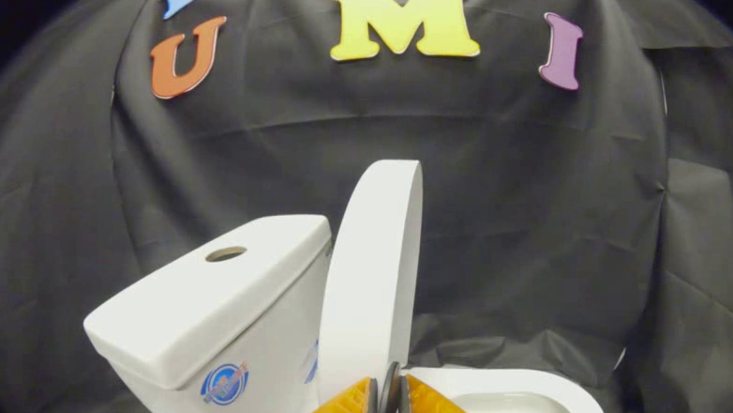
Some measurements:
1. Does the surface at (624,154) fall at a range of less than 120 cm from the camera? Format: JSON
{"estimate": true}
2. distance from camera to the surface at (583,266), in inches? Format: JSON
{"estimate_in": 26.0}
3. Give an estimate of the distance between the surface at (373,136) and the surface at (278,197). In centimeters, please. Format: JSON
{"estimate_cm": 27.1}
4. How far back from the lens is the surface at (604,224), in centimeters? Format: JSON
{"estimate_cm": 61.7}
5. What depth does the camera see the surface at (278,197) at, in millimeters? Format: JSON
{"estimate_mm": 701}
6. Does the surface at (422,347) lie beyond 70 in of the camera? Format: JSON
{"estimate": false}
